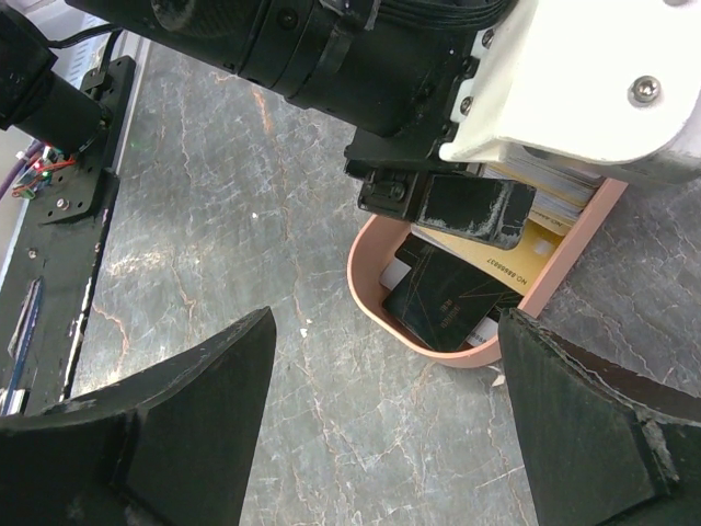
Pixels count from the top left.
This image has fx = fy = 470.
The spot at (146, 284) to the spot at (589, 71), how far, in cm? 37.9
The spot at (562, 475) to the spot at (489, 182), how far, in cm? 9.2
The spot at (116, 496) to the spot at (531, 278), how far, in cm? 21.0
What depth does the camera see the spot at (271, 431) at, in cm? 29.7
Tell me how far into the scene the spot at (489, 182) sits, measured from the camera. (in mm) 152
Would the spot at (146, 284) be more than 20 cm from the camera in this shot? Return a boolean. true
